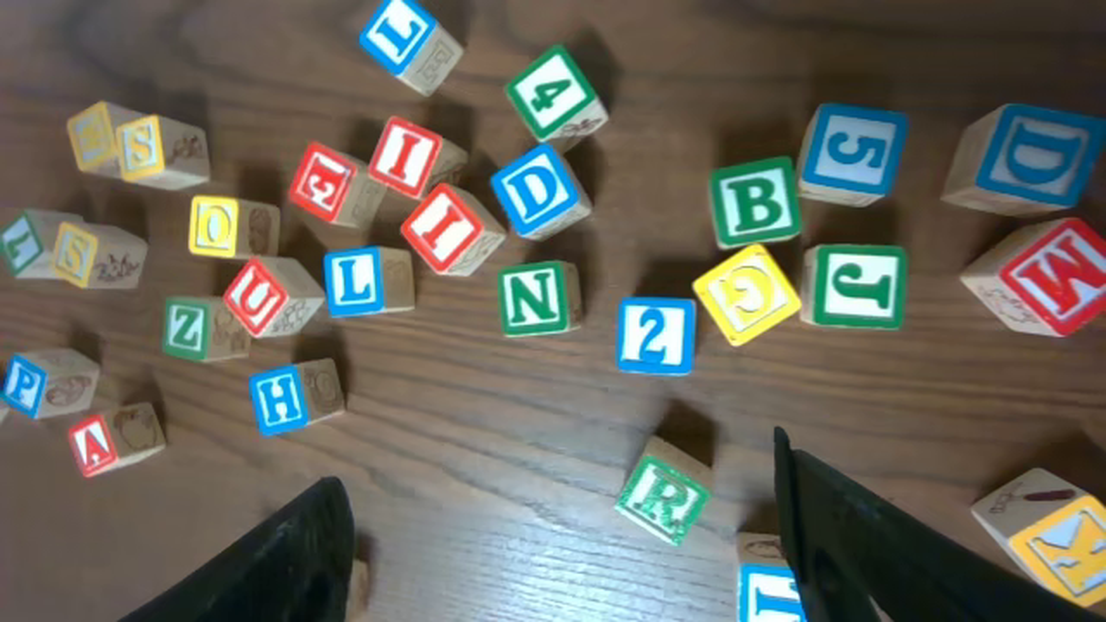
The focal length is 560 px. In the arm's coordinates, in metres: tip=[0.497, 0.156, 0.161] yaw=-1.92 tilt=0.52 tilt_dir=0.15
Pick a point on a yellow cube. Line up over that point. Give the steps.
Yellow cube: at (747, 294)
Where the gripper would land: (647, 394)
Error right in the image ≈ 0.042 m
Error up in the image ≈ 0.044 m
Image right, in the arm's axes = (cos(yaw), sin(yaw)) = (cos(-1.92), sin(-1.92)) = (-0.342, -0.940)
Image up, in the arm's axes = (-sin(yaw), cos(yaw)) = (0.940, -0.342)
Move = error right * image right + error up * image up = 0.042 * (-0.342, -0.940) + 0.044 * (0.940, -0.342) = (0.027, -0.055) m
New position = tip + move = (0.497, 0.156) + (0.027, -0.055) = (0.524, 0.101) m
Distance to move = sqrt(0.027^2 + (-0.055)^2) = 0.061 m
Lined up already (within 0.02 m)? 0.061 >= 0.02, so no
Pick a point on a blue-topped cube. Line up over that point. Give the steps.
Blue-topped cube: at (654, 318)
Where the gripper would land: (647, 394)
Error right in the image ≈ 0.006 m
Error up in the image ≈ 0.034 m
Image right, in the arm's axes = (cos(yaw), sin(yaw)) = (cos(-1.92), sin(-1.92)) = (-0.342, -0.940)
Image up, in the arm's axes = (-sin(yaw), cos(yaw)) = (0.940, -0.342)
Move = error right * image right + error up * image up = 0.006 * (-0.342, -0.940) + 0.034 * (0.940, -0.342) = (0.030, -0.017) m
New position = tip + move = (0.497, 0.156) + (0.030, -0.017) = (0.527, 0.139) m
Distance to move = sqrt(0.030^2 + (-0.017)^2) = 0.034 m
Lined up already (within 0.02 m)? 0.034 >= 0.02, so no
